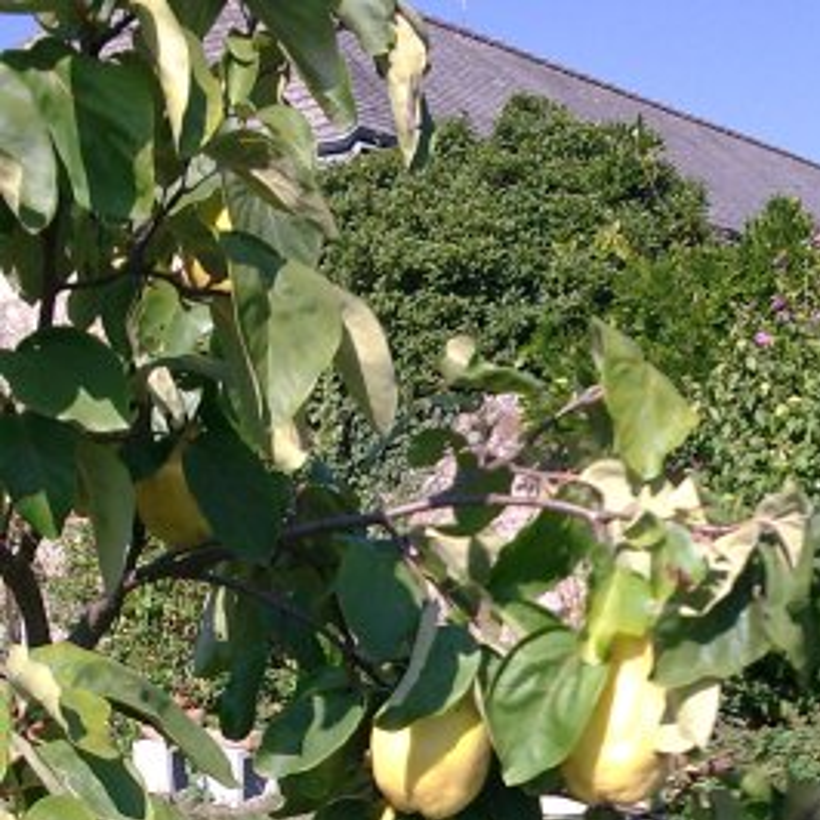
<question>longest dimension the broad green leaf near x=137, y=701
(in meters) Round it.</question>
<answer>Somewhere around 0.11 m.</answer>
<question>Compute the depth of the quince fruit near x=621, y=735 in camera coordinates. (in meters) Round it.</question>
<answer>I'd say 1.45 m.</answer>
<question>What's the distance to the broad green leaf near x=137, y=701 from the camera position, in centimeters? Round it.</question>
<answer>145 cm, roughly.</answer>
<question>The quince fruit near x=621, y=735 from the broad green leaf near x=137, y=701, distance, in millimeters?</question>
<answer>Straight line: 240 mm.</answer>
